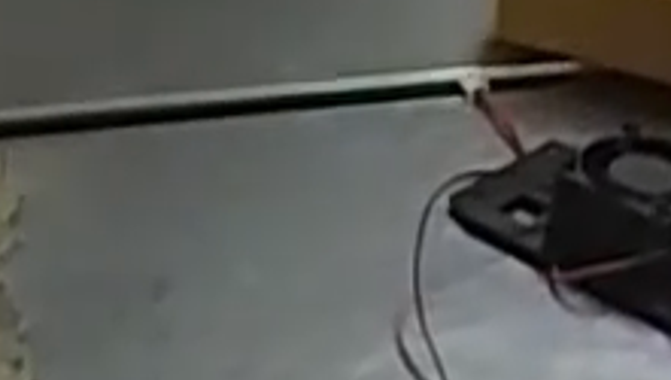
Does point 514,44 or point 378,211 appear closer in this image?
point 378,211

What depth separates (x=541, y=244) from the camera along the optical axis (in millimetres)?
512

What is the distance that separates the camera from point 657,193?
0.50 meters

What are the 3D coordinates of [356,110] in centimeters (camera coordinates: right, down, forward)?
(0.7, -2.6, 57.3)

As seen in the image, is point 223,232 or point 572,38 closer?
point 223,232

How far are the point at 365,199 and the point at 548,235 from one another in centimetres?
5.5

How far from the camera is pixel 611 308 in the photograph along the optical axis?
491 mm

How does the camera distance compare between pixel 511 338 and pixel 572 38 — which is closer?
pixel 511 338

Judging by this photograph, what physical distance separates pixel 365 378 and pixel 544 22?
0.558 ft

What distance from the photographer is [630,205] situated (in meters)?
0.49

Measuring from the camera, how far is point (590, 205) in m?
0.50

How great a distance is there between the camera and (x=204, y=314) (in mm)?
476

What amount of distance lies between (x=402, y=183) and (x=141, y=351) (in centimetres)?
10.7

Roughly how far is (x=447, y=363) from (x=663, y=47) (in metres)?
0.16

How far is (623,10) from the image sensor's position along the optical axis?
56.8 cm

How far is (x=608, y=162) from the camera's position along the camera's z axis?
1.671ft

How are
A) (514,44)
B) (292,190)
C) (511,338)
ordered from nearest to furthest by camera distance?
(511,338)
(292,190)
(514,44)

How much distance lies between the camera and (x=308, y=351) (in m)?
0.47

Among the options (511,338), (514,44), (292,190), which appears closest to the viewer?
(511,338)

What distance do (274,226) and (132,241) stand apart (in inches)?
1.70

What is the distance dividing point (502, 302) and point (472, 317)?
0.041 ft

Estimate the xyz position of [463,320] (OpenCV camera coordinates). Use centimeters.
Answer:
(3.5, 3.6, 48.4)

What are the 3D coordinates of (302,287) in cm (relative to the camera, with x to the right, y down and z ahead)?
(-1.0, 2.8, 49.3)
